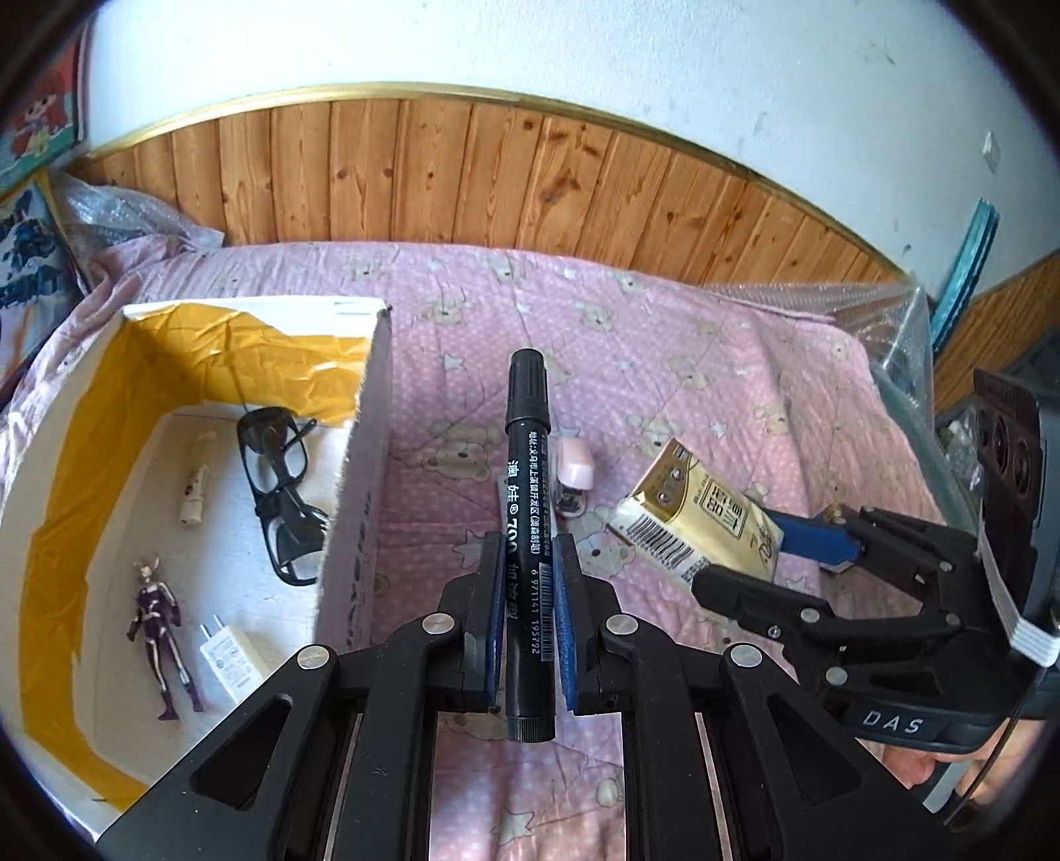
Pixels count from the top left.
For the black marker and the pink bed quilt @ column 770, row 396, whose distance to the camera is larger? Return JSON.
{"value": "pink bed quilt"}

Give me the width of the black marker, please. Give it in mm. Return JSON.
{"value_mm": 13}

